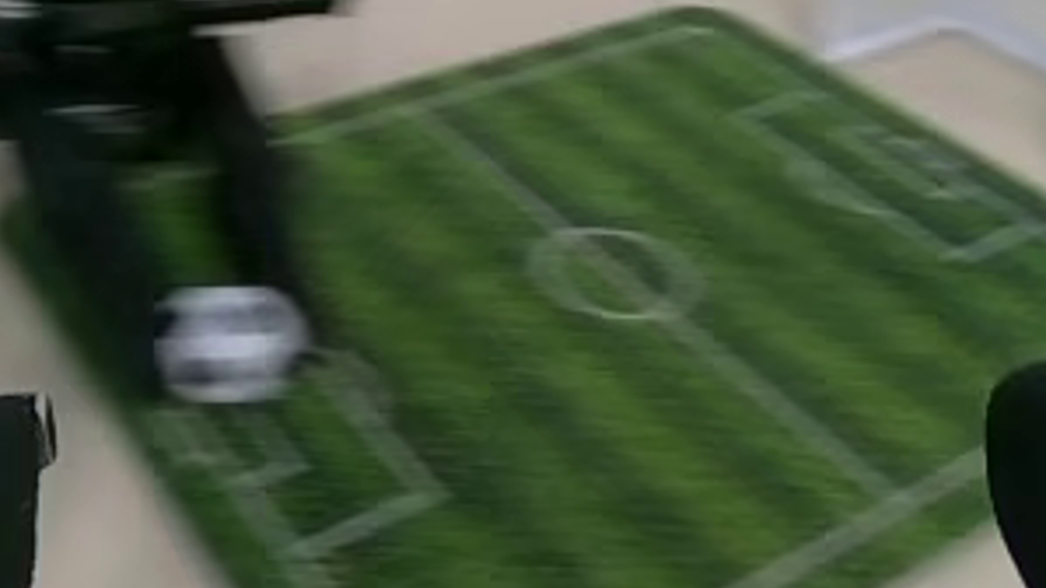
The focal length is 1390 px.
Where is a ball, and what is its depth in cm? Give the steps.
Location: (229, 341)
Opposite edges: (155, 346), (309, 346)
Span in pixels = 309 − 155 = 154 px
True span ≈ 2.8 cm
Distance = focal length × true span / span in pixels = 1390 × 2.8 / 154 = 25.3 cm
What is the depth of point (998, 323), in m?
0.30
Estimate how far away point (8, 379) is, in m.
0.27
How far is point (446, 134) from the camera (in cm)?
35.6
